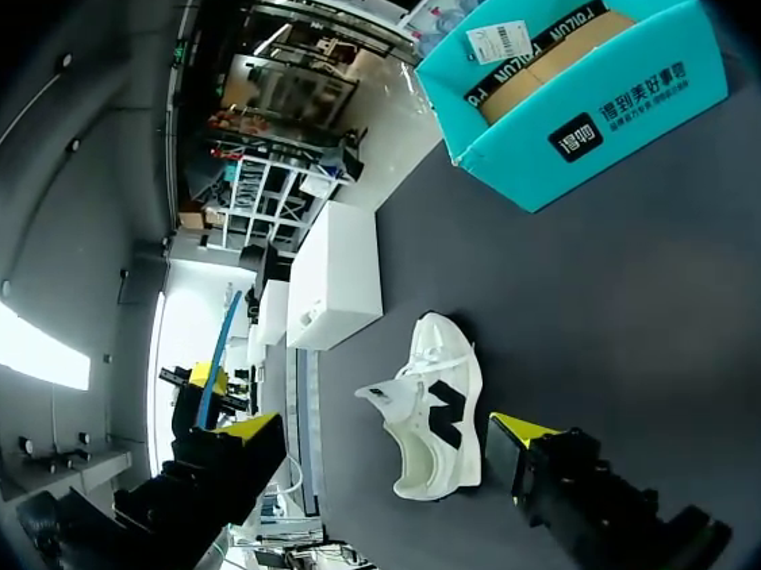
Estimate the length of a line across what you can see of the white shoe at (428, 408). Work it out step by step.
Physical size ≈ 14.7 cm
Endpoints: (384, 426), (480, 388)
Apparent size = sqrt((480 - 384)^2 + (426 - 388)^2) = 103 px
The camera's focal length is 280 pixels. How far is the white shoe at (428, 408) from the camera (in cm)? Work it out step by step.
Depth = focal length * physical size / apparent size = 280 * 14.7 / 103 = 40.0 cm
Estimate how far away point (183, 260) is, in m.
4.04
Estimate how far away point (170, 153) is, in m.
2.64
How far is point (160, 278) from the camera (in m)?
3.76
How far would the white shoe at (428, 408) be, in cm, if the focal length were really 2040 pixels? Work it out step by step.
Depth = focal length * physical size / apparent size = 2040 * 14.7 / 103 = 291.1 cm
